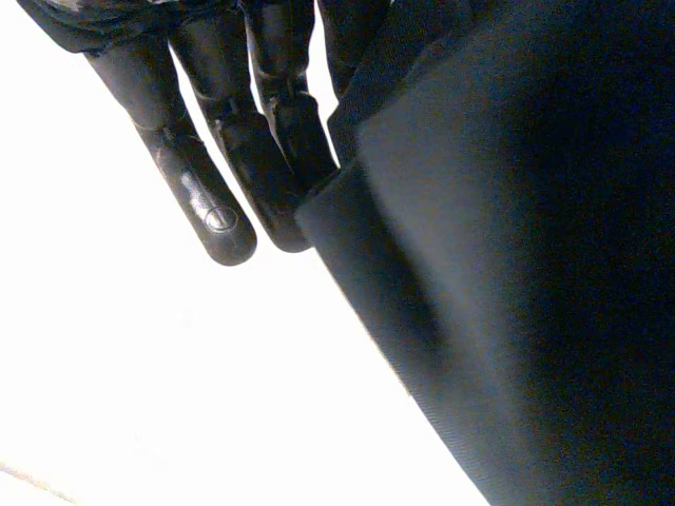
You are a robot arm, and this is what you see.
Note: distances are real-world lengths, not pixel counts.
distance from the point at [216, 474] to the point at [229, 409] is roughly 0.109 meters
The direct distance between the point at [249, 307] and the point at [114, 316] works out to 0.210 meters.
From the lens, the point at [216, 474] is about 0.685 meters away.
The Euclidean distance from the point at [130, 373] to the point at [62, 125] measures 0.390 meters.
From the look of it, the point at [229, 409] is 0.693 meters from the camera.
